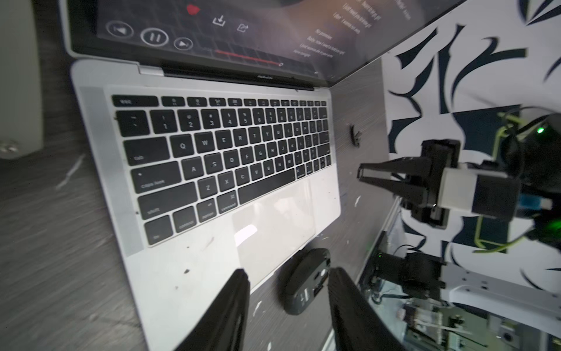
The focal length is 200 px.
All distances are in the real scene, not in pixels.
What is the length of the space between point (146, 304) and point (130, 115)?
4.97 inches

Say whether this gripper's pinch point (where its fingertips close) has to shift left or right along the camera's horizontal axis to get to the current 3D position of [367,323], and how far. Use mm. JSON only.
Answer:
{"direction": "right", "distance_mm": 26}

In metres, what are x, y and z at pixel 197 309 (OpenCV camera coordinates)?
(-0.077, 0.114, 0.170)

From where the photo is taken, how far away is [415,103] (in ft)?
2.071

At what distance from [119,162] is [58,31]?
74 mm

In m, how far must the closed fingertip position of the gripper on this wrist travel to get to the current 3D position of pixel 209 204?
0.110

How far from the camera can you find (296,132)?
0.271m

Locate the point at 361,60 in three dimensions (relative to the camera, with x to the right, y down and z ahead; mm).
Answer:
(101, -135, 262)

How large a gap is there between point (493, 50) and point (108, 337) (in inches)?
32.59

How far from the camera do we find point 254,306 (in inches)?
8.88

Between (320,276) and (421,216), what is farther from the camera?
(320,276)

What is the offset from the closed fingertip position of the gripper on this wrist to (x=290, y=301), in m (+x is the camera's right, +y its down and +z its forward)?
(0.006, 0.104, 0.149)

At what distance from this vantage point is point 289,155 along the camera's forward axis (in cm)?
26.1

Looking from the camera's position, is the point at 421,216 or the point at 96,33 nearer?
the point at 96,33

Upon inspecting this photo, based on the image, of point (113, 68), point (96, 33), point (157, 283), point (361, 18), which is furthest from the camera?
point (361, 18)

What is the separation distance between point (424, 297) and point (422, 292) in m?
0.012

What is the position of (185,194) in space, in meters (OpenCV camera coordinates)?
(-0.082, 0.020, 0.161)

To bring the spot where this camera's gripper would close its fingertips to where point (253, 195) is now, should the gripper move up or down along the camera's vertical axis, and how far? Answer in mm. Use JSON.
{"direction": "up", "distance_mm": 23}

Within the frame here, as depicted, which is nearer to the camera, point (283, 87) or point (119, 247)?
point (119, 247)

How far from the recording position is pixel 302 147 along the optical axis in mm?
283

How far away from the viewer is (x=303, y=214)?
28.9 centimetres

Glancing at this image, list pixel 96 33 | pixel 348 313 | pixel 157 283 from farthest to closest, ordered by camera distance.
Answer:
pixel 157 283, pixel 96 33, pixel 348 313

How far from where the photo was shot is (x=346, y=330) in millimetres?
70

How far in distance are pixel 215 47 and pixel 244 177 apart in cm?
11.2

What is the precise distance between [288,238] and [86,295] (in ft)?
0.631

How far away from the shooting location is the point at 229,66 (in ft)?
0.569

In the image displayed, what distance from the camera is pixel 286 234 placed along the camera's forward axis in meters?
0.262
